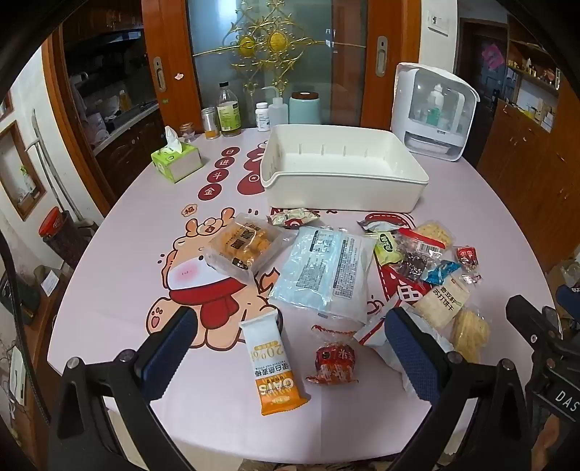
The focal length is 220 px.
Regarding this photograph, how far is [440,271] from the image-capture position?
11.05 inches

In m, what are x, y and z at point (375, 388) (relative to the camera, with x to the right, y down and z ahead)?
(0.105, 0.173, 0.215)

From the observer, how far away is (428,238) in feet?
1.020

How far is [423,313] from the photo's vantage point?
261 mm

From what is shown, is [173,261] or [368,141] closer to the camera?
[173,261]

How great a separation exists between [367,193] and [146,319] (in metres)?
0.425

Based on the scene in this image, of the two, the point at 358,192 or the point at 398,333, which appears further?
the point at 358,192

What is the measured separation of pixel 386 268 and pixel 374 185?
144 millimetres

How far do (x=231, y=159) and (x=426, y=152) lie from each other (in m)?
0.614

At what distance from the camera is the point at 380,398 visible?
0.205 m

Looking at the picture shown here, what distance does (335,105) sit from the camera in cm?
69.7

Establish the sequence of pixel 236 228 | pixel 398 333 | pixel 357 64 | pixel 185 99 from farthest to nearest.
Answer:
pixel 185 99 → pixel 357 64 → pixel 236 228 → pixel 398 333

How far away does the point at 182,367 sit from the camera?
0.237 metres

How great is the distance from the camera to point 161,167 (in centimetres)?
51.2

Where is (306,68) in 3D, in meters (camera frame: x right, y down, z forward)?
(0.061, -0.607, 0.586)

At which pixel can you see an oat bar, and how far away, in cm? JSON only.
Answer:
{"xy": [272, 366], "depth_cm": 22.6}

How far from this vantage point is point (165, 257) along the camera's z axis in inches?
14.08

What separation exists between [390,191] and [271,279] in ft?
0.847
